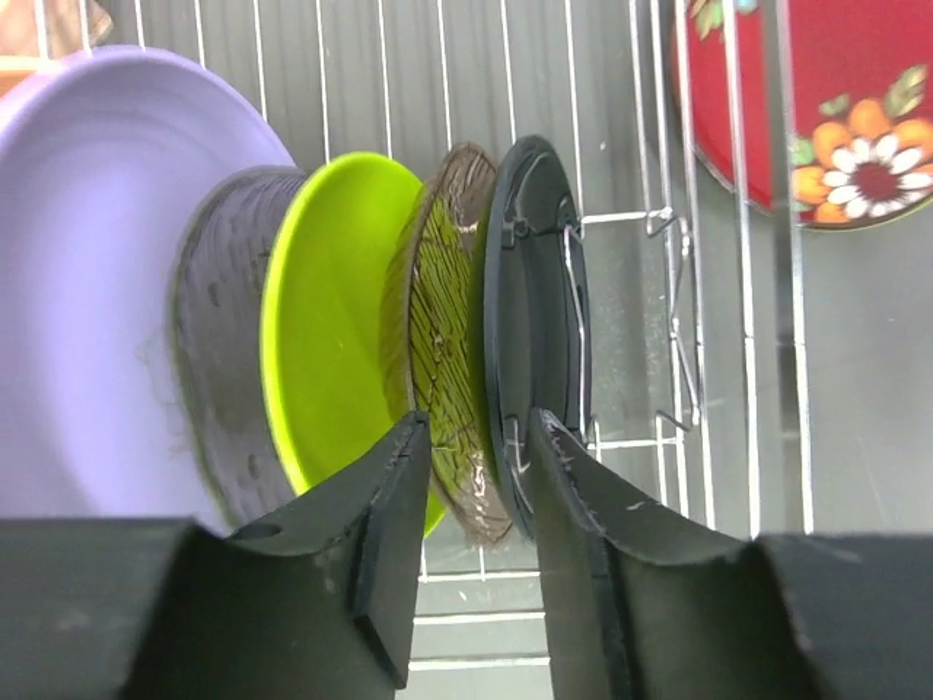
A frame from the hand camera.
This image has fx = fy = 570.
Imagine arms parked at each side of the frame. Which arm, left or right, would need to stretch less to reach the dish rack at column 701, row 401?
right

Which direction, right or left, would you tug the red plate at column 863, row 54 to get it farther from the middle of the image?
right

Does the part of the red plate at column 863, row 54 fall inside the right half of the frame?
yes

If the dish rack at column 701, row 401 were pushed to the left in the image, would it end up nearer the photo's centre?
yes

